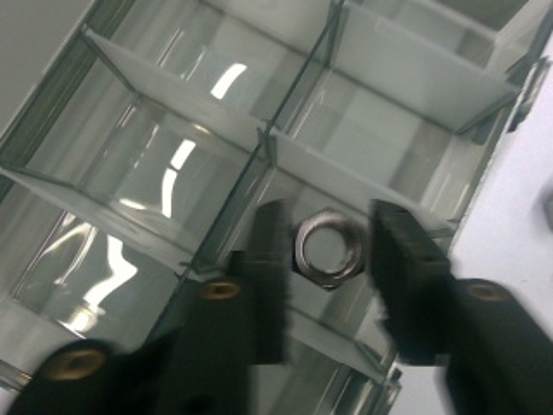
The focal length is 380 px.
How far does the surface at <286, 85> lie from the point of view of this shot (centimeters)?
15.4 cm.
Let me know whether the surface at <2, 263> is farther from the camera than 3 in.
Yes.
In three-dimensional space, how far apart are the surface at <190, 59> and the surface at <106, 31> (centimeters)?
4.0 cm.
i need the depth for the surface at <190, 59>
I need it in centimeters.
15.5 cm.
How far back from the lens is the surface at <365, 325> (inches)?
5.6 in.
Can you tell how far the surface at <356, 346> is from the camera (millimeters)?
133 mm.
